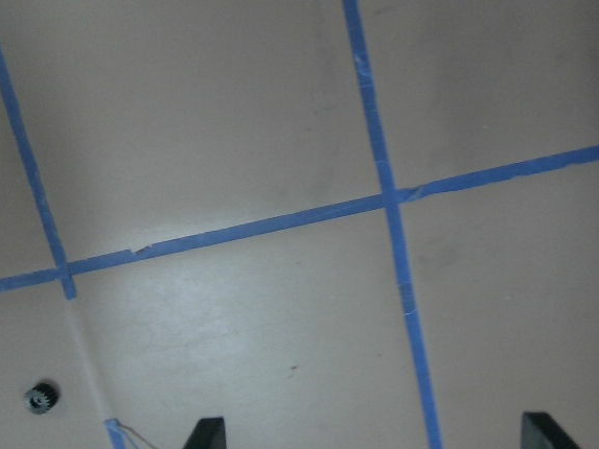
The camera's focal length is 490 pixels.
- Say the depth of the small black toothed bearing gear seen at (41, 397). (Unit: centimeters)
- ~37.4 centimeters
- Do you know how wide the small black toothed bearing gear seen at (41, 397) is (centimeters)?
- ~2.5 centimeters
